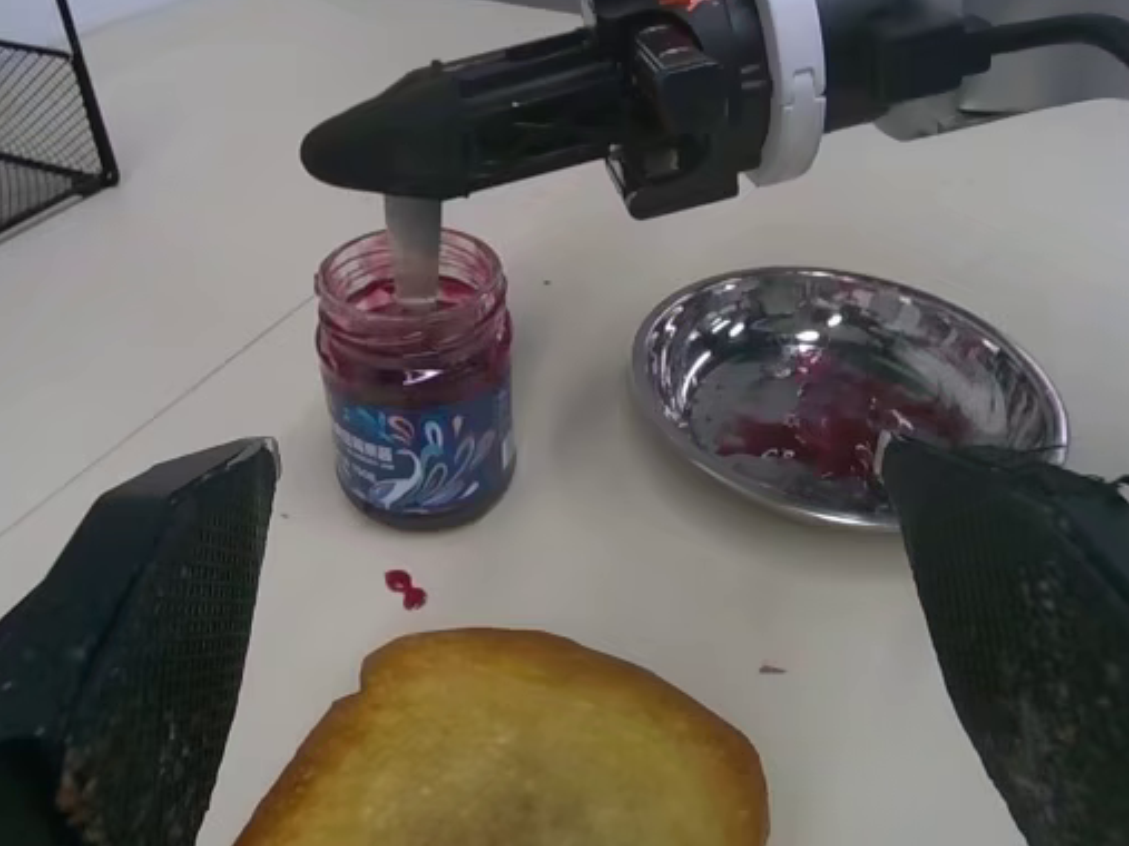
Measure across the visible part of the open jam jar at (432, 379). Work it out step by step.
Real size ≈ 5.2 cm
Opposite edges: (324, 382), (511, 378)
Size in the image = √((511 − 324)² + (382 − 378)²) = 187 px
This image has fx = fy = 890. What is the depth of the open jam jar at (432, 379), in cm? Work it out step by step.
Distance = focal length × real size / size in the image = 890 × 5.2 / 187 = 24.7 cm
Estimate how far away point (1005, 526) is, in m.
0.077
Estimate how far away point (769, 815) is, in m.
0.203
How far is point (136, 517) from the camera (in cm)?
7.3
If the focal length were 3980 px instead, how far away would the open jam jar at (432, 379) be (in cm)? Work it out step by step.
Distance = focal length × real size / size in the image = 3980 × 5.2 / 187 = 110.7 cm
